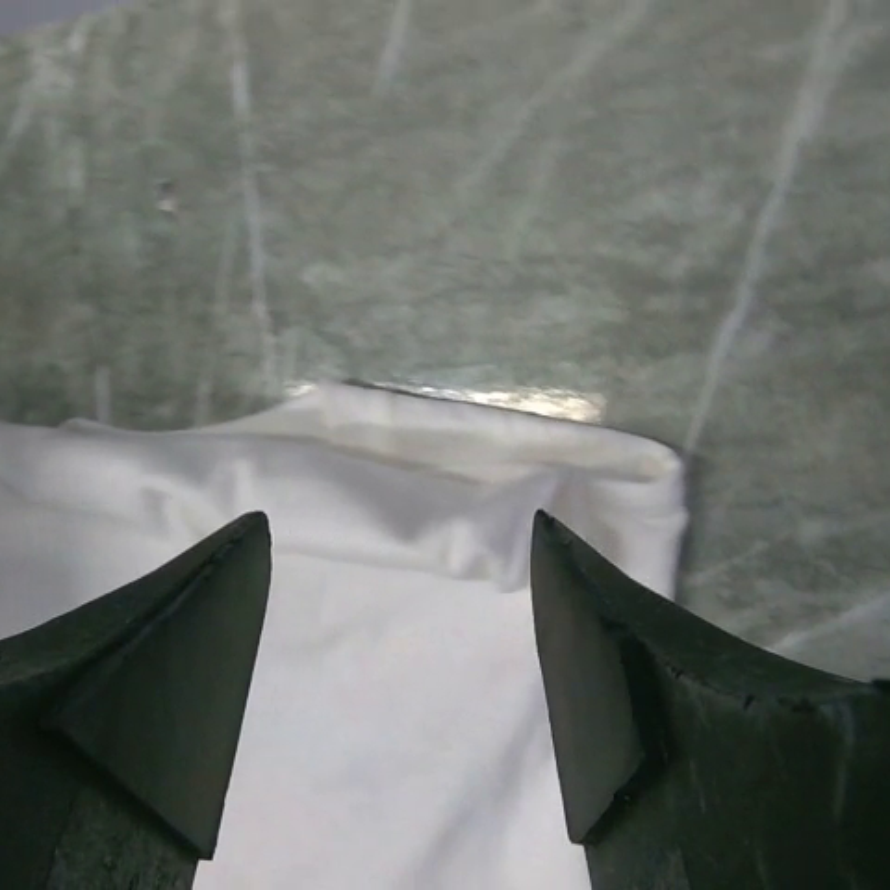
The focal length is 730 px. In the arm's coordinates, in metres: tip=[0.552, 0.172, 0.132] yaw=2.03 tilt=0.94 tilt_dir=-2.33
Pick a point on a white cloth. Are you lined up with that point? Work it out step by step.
White cloth: pixel (397, 768)
Spot straight below the gripper: (506, 502)
Error right in the image ≈ -0.049 m
Error up in the image ≈ -0.100 m
Image right, in the arm's axes = (cos(yaw), sin(yaw)) = (cos(2.03), sin(2.03)) = (-0.443, 0.896)
Image up, in the arm's axes = (-sin(yaw), cos(yaw)) = (-0.896, -0.443)
Move = error right · image right + error up · image up = -0.049 · (-0.443, 0.896) + (-0.100) · (-0.896, -0.443) = (0.111, 0.000) m
Goal = tip + move = (0.552, 0.172) + (0.111, 0.000) = (0.663, 0.172) m
Distance to move = √(0.111² + 0.000²) = 0.111 m
Lined up (within 0.02 m)? 0.111 ≥ 0.02, so no
